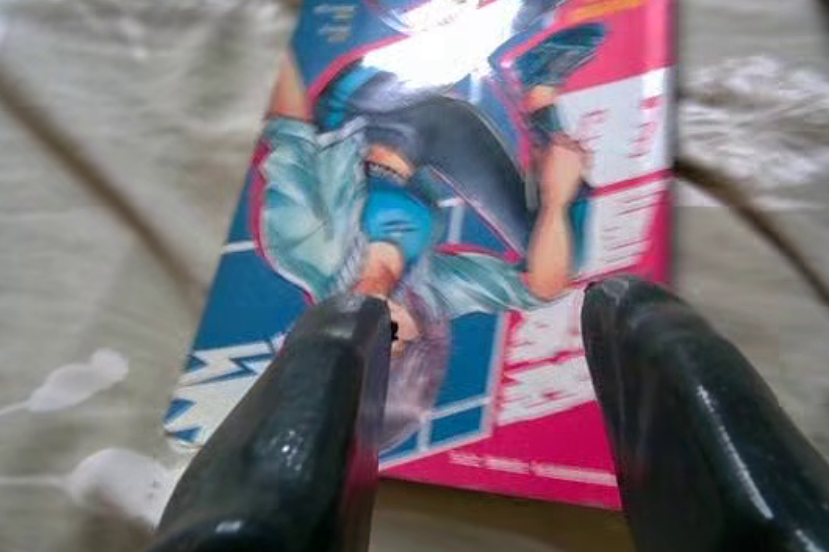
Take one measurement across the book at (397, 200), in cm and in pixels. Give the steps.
Actual size ≈ 14.9 cm
Edge pixels: (246, 178), (668, 242)
Size in the image = √((668 - 246)² + (242 - 178)²) = 427 px
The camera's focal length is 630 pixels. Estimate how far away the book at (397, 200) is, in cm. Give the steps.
Distance from the camera = focal length · actual size / size in the image = 630 · 14.9 / 427 = 22.0 cm
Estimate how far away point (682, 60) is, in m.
0.23
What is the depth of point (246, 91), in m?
0.25
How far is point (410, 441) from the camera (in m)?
0.19
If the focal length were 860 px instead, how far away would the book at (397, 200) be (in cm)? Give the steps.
Distance from the camera = focal length · actual size / size in the image = 860 · 14.9 / 427 = 30.0 cm
